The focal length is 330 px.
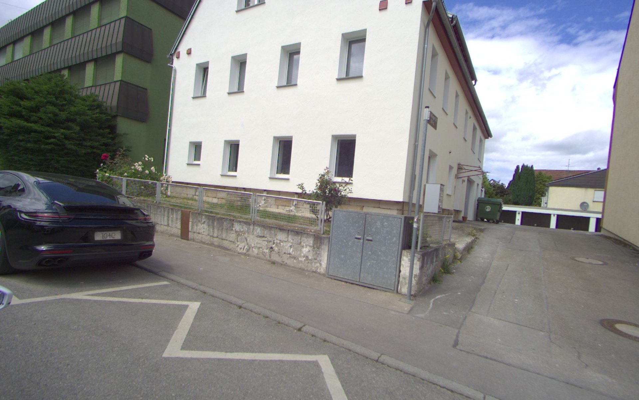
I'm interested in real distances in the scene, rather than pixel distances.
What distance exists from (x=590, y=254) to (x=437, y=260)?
6437mm

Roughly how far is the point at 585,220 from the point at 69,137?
3827 cm

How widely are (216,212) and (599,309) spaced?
7.89m

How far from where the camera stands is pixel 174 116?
1303 cm

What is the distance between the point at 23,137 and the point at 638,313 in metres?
18.4

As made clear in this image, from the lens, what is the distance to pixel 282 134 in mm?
10153

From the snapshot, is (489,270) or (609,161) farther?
(609,161)

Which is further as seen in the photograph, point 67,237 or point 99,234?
point 99,234

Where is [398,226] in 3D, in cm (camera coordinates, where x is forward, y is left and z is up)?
(547, -129, -27)

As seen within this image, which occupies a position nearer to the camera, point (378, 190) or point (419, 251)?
point (419, 251)

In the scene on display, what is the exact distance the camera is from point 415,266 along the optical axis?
5.14m

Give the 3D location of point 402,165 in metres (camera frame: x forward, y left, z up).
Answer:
(8.13, -2.02, 1.03)

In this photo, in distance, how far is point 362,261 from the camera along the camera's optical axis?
5.77m

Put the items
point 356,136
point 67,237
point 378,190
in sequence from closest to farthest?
point 67,237, point 378,190, point 356,136

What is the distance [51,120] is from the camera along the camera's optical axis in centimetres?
1283

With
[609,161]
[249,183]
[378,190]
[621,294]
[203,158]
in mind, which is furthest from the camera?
[609,161]

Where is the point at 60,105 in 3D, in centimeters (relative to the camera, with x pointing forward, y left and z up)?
(1336, 1061, 403)

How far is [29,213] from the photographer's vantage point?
4260mm

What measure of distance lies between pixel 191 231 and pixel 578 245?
11832 mm

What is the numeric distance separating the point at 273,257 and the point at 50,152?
12090 mm

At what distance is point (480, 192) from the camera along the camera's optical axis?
68.7ft

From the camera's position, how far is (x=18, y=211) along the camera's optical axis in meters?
4.25

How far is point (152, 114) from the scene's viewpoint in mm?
16629
